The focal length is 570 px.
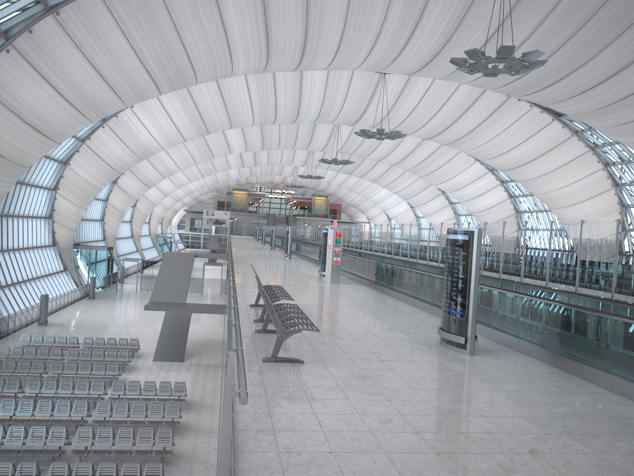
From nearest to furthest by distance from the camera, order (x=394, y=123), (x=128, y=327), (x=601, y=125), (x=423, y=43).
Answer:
(x=423, y=43)
(x=128, y=327)
(x=601, y=125)
(x=394, y=123)

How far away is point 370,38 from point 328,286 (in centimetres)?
1719

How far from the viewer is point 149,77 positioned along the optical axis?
29207 mm

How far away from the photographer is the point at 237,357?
11.2ft

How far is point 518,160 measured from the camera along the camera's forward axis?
51721mm

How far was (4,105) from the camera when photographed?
26058mm

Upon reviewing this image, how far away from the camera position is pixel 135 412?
18584 mm

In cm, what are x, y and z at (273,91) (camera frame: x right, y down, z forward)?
(-342, -1157, 4488)

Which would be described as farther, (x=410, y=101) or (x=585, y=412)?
(x=410, y=101)

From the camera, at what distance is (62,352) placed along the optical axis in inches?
985

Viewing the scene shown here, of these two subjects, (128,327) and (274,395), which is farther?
(128,327)

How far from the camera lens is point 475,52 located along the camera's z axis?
22.9 metres

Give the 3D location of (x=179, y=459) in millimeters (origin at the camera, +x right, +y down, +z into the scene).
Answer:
(-3892, 6258, 16028)

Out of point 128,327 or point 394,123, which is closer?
point 128,327

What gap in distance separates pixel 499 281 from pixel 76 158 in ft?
128

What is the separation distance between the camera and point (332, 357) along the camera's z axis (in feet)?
25.0

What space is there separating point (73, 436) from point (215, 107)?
3263cm

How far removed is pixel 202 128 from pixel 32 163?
1868 centimetres

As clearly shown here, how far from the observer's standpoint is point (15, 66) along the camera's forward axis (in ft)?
82.0

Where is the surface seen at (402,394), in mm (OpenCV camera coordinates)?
(913, 1672, 6071)

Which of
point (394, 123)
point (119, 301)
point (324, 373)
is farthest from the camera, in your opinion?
point (394, 123)

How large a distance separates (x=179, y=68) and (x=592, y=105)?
973 inches

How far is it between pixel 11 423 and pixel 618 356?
16749 mm
